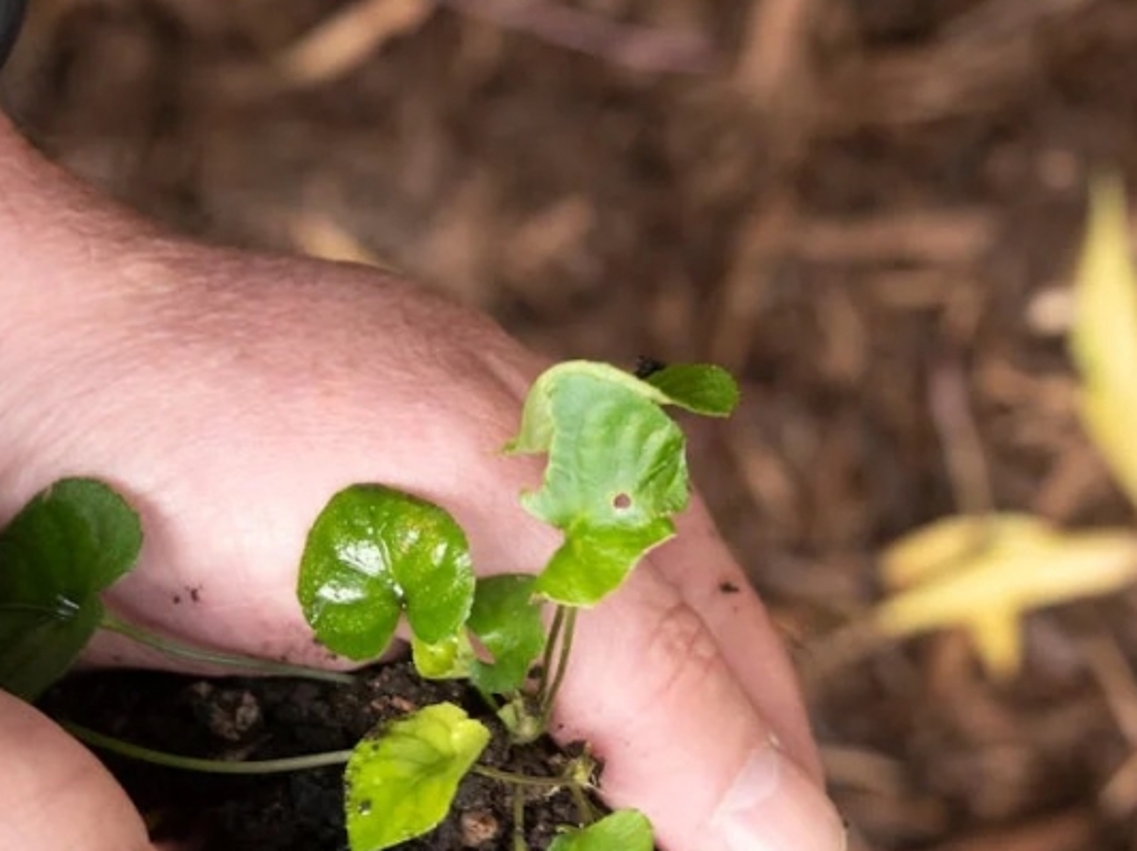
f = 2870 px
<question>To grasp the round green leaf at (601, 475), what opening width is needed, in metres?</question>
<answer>about 0.023 metres</answer>
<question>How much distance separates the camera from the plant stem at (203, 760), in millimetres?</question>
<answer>about 411 millimetres</answer>
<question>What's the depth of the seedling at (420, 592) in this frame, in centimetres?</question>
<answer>about 38.9 centimetres</answer>
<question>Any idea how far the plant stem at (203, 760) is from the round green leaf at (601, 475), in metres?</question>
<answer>about 0.076 metres</answer>
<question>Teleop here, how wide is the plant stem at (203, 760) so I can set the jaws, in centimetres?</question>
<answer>about 0.2 centimetres</answer>
